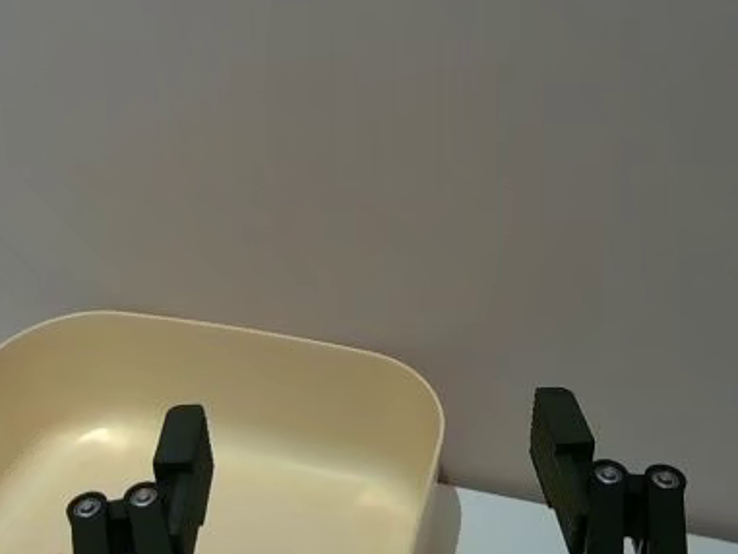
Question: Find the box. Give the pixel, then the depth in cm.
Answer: (374,386), 38.1 cm

